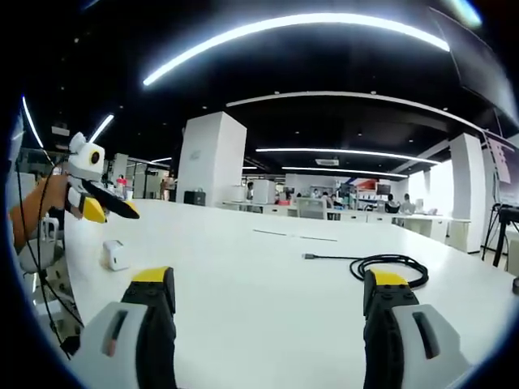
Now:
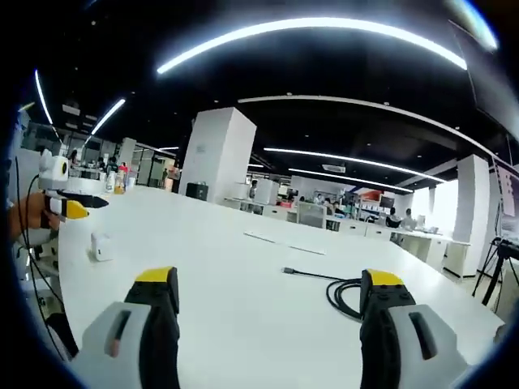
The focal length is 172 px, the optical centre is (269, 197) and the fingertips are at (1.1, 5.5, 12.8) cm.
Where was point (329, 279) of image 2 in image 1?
[349, 259]
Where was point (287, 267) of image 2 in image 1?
[307, 253]
